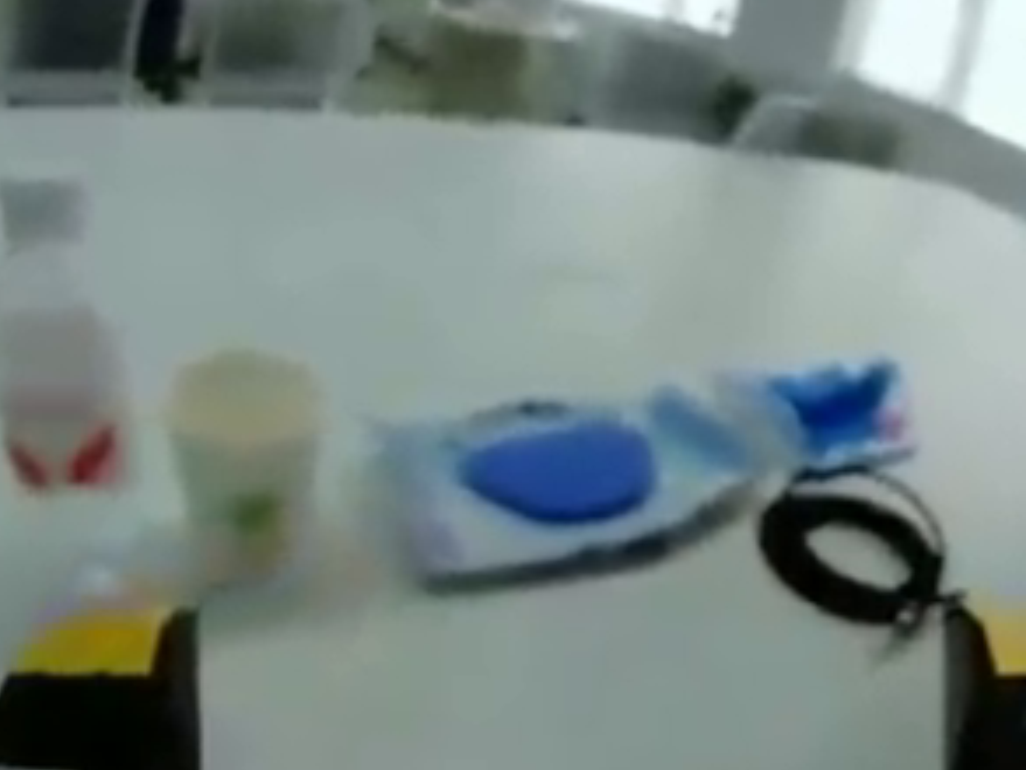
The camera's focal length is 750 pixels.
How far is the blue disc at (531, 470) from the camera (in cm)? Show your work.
Actual size: about 10.6 cm
Edge pixels: (463, 470), (653, 470)
Size in the image = 653 - 463 = 190 px
Distance = focal length * actual size / size in the image = 750 * 10.6 / 190 = 41.8 cm
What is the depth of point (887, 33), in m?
2.690
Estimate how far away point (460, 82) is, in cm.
359.0
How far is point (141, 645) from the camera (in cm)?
7.9
